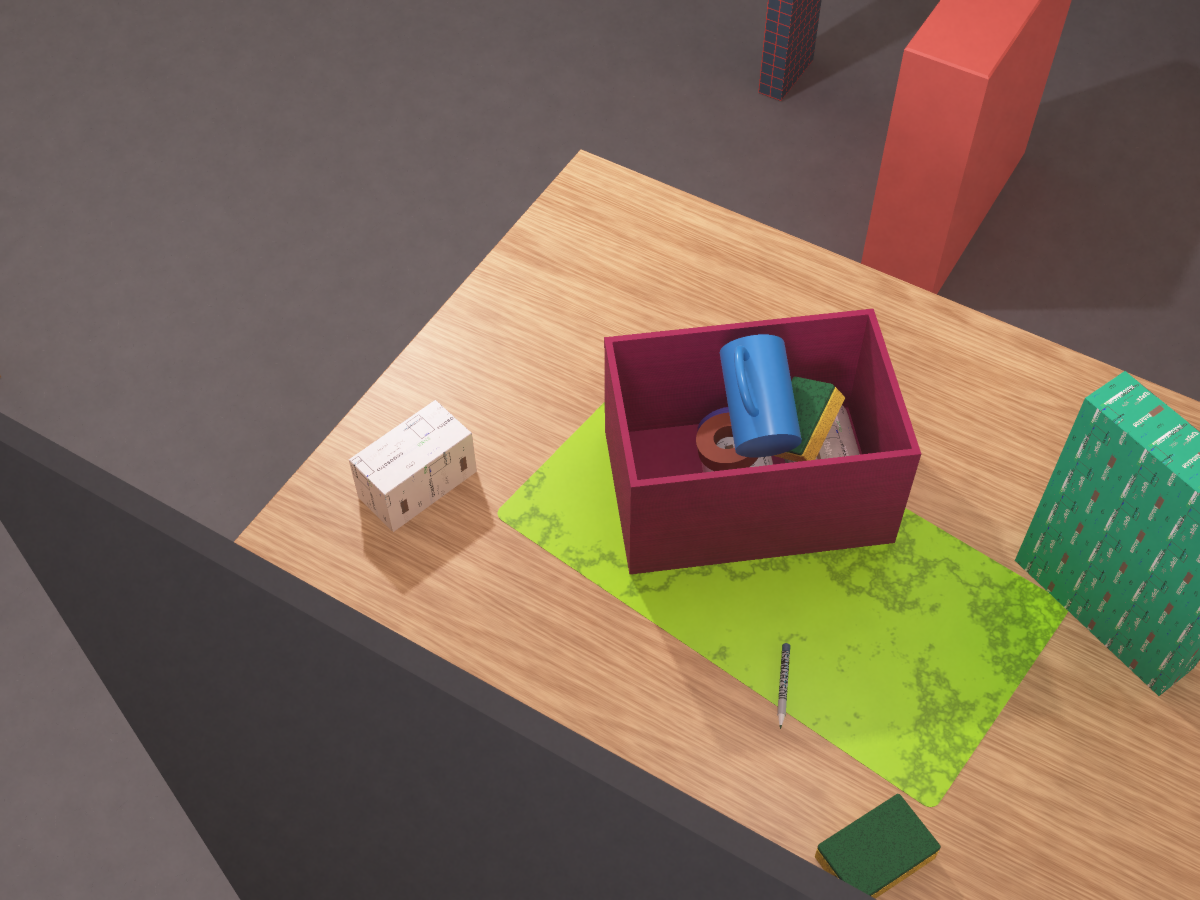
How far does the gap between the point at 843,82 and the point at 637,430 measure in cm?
201.7

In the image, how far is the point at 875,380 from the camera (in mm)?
1573

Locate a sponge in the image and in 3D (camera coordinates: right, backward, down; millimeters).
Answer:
(879, 848), at (266, -1362, 380)

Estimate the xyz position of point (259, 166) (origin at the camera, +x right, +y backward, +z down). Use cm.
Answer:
(-78.0, -327.4, -64.9)

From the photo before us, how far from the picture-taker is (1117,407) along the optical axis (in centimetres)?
133.9

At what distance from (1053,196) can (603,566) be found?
2.029 m

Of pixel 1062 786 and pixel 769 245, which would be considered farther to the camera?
pixel 769 245

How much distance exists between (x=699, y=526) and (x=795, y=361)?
9.47 inches

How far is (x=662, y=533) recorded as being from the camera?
59.70 inches

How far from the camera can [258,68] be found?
3478mm

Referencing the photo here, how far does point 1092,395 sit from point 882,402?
260mm

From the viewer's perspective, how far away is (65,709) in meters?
2.477

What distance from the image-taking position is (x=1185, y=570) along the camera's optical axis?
4.428ft

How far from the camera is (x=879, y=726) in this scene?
1.467 meters

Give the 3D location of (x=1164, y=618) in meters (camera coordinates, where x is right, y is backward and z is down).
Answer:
(0.558, -1.412, 0.167)

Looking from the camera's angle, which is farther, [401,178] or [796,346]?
[401,178]

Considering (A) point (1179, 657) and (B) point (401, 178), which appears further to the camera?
(B) point (401, 178)

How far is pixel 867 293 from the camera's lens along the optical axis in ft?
5.968
